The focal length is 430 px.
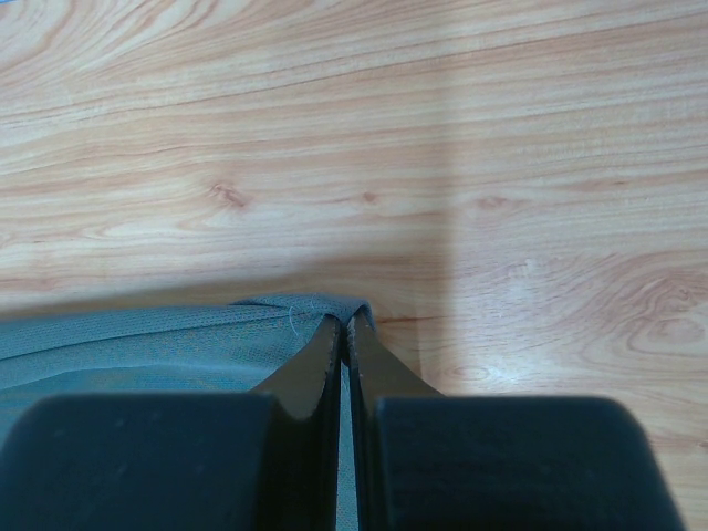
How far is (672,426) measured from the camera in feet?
0.52

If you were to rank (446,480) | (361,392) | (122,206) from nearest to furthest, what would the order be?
(446,480) → (361,392) → (122,206)

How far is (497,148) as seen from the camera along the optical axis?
152 mm

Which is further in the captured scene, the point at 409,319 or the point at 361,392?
the point at 409,319

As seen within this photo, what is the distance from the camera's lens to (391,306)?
0.555 feet

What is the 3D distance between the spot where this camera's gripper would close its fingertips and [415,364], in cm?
4.1

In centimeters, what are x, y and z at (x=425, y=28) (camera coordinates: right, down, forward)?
(2.7, -8.2, 14.8)

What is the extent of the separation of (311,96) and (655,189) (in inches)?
4.94

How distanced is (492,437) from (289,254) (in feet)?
0.48

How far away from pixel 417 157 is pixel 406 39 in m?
0.04

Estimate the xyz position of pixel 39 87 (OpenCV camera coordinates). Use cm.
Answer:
(-13.1, -7.4, 17.9)

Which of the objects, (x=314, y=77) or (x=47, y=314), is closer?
(x=314, y=77)

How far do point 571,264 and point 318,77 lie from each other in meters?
0.12

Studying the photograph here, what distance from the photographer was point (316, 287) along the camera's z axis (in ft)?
0.57

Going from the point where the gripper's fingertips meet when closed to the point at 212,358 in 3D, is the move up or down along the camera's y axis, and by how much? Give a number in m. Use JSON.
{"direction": "down", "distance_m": 0.020}

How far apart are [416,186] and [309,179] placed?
4.1 centimetres

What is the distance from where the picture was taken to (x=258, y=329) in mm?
175

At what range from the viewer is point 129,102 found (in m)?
0.17

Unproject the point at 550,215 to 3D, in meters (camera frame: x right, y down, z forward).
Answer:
(0.072, -0.017, 0.152)

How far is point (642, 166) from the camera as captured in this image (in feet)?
0.47

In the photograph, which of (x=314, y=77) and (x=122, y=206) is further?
(x=122, y=206)

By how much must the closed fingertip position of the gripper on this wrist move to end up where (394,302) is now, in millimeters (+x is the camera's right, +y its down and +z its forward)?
(19, -5, 19)

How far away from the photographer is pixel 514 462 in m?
0.03

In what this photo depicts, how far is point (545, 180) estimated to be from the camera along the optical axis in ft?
0.49

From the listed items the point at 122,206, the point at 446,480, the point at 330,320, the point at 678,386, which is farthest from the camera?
the point at 122,206

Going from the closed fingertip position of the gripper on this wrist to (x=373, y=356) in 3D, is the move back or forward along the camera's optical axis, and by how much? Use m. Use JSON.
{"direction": "back", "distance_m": 0.047}

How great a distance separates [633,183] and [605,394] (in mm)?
79
